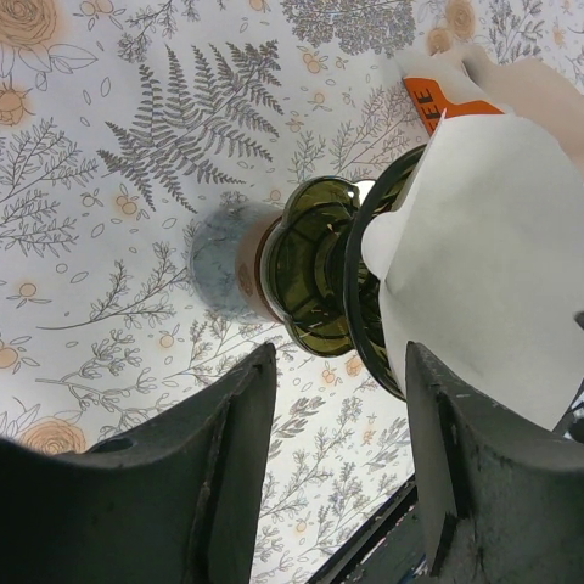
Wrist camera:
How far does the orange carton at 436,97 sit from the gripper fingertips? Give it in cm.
31.9 centimetres
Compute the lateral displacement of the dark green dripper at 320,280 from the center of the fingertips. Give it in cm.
1.0 centimetres left
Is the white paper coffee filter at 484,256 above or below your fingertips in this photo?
above
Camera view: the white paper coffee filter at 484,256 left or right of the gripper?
right
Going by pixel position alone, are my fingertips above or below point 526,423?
above
